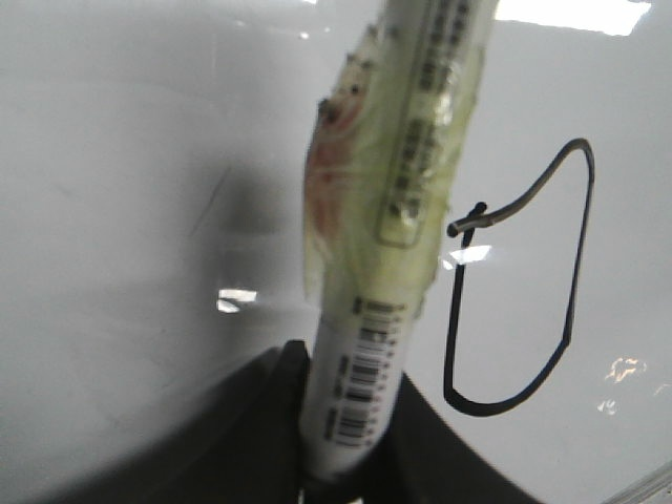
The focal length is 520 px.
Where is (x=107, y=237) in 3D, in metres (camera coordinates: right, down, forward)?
(-0.043, 0.001, 0.098)

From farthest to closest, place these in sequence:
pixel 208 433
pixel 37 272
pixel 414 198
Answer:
pixel 208 433 → pixel 37 272 → pixel 414 198

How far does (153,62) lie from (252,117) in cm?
2.2

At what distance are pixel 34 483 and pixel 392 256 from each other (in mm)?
82

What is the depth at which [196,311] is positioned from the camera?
11.0 cm

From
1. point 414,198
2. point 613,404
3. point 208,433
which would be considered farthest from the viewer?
point 613,404

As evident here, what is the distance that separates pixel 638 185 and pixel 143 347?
177mm

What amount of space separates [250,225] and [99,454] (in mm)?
54

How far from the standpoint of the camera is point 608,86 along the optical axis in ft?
0.579

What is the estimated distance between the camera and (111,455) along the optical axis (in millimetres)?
103

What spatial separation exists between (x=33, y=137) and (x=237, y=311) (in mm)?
52

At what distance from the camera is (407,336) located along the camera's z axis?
0.069m

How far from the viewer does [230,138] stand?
0.108m

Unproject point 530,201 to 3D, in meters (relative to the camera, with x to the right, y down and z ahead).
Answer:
(0.059, -0.009, 0.157)

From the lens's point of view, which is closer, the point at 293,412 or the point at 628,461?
the point at 293,412

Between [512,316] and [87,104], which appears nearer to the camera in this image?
[87,104]

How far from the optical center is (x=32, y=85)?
3.53 inches

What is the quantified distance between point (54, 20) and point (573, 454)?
7.79 inches

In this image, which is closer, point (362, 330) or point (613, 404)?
point (362, 330)

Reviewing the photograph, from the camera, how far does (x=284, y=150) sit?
0.376ft

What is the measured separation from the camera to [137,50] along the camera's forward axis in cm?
9.8

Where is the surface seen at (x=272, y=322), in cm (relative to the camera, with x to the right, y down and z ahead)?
(-1.5, 2.1, 12.0)

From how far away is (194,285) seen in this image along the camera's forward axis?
10.9 centimetres
